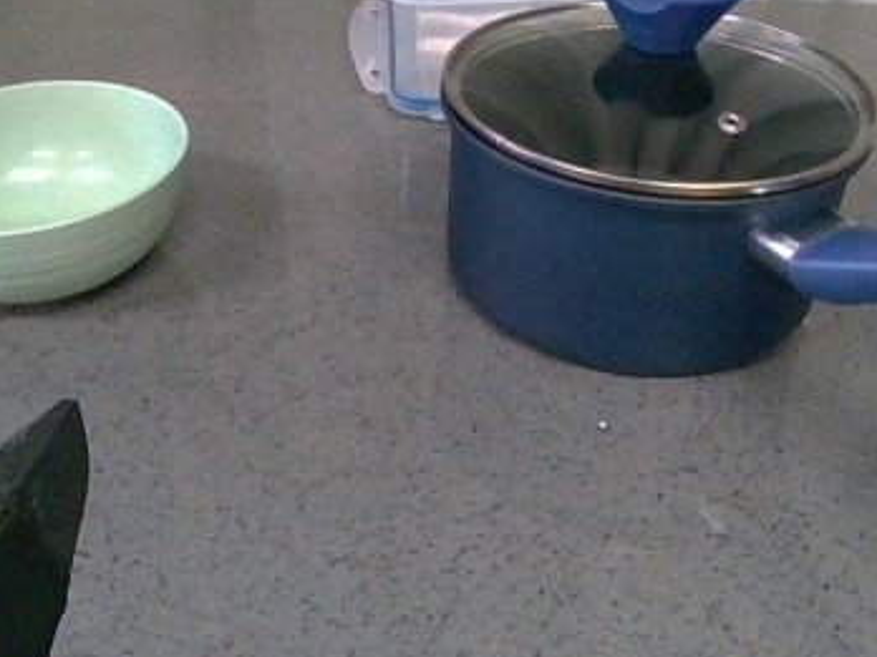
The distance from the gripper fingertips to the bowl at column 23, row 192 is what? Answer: approximately 43 cm
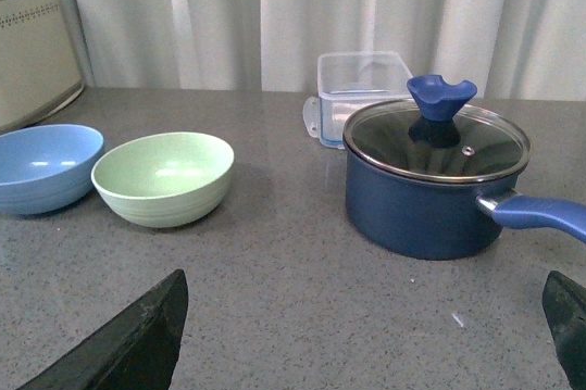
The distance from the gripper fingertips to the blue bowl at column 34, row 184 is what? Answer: approximately 41 cm
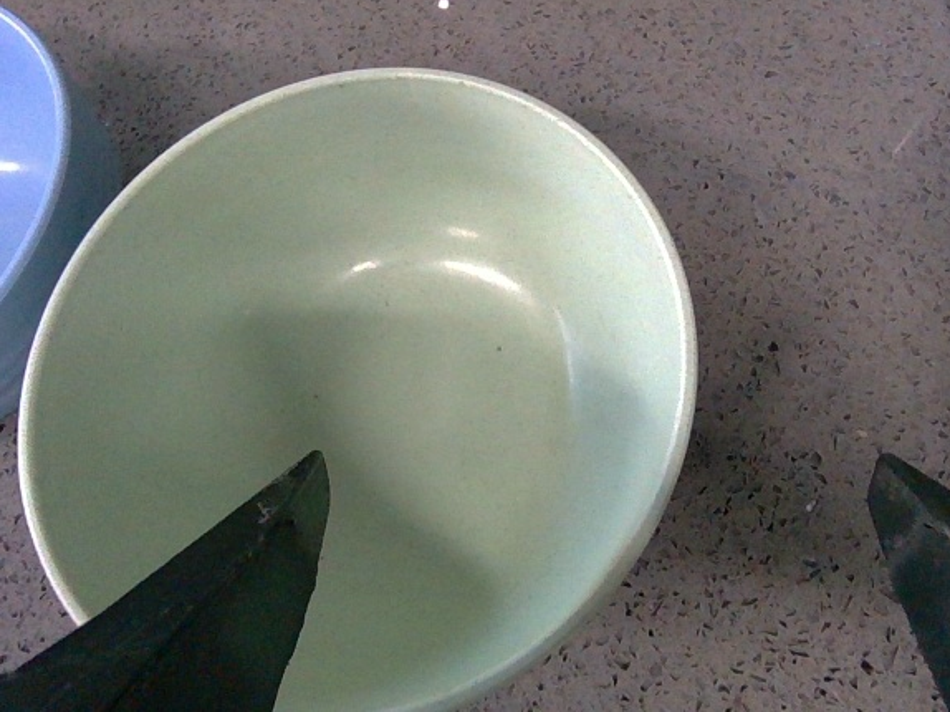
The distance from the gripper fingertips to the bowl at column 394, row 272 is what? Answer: approximately 10 cm
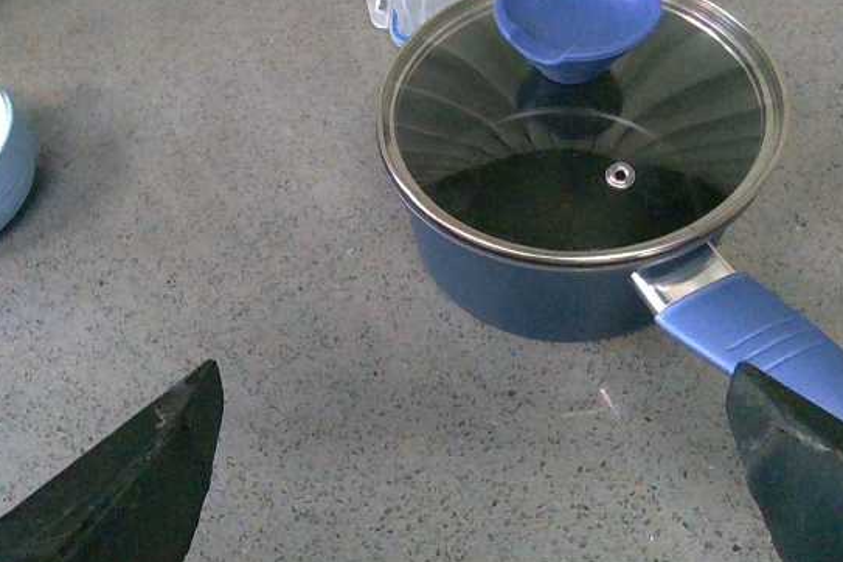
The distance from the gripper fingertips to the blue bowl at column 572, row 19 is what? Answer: approximately 18 cm
